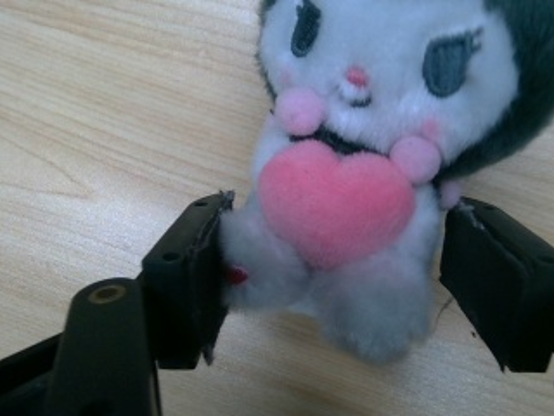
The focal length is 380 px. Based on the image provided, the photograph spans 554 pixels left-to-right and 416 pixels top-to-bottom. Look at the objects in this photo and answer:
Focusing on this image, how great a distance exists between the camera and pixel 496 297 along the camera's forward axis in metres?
0.071

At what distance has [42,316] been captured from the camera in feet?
0.445

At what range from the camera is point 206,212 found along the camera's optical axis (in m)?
0.088

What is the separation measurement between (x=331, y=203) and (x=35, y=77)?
118 millimetres

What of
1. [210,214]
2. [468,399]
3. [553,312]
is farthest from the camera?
[468,399]

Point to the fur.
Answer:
(336,248)

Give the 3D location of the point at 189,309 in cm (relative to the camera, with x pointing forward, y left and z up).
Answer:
(7.0, 1.6, -1.9)

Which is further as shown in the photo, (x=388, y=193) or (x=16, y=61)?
(x=16, y=61)

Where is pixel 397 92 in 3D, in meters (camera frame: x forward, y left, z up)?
(0.078, -0.026, 0.025)

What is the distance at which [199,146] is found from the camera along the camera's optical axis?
12.5 centimetres

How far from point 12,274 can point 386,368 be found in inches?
5.13

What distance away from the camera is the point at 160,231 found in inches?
5.04

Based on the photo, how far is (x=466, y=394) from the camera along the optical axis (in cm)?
11.7

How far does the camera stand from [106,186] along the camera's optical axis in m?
0.130

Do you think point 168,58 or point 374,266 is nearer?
point 374,266

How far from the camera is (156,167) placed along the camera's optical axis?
127mm

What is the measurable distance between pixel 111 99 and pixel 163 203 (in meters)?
0.038

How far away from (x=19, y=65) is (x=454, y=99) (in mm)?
137
